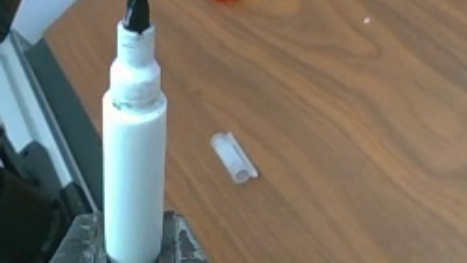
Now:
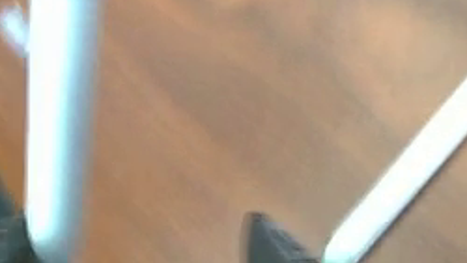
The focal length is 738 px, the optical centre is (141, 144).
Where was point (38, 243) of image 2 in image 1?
moved
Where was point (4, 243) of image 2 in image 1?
on the gripper
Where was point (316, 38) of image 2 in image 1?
out of view
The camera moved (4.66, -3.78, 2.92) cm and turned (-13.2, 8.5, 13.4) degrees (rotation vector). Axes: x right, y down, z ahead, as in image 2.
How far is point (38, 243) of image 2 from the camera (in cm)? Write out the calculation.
Match in image 1: it moved, so can't triangulate
Depth ≈ 13.5 cm
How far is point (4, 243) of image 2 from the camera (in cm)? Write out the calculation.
Match in image 1: it moves with the camera, so can't triangulate
Depth ≈ 13.0 cm
